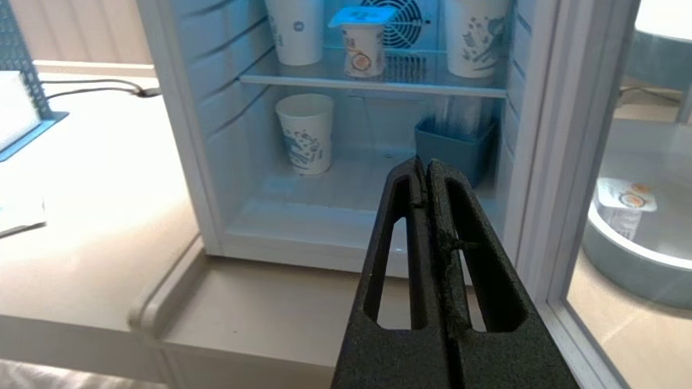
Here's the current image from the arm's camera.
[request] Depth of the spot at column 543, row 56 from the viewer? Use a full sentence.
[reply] The depth of the spot at column 543, row 56 is 344 millimetres.
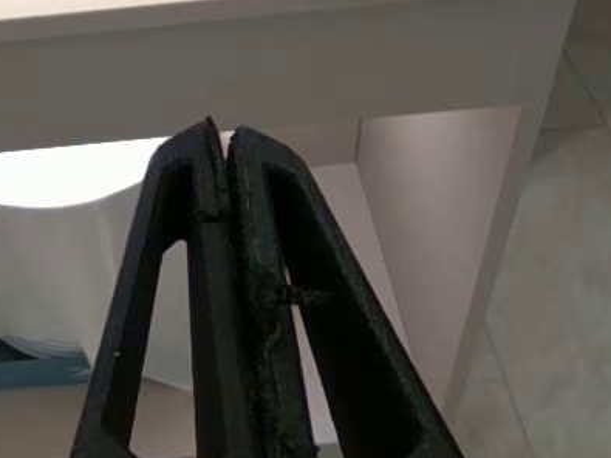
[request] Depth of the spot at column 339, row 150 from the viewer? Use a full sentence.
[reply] The depth of the spot at column 339, row 150 is 1105 millimetres.
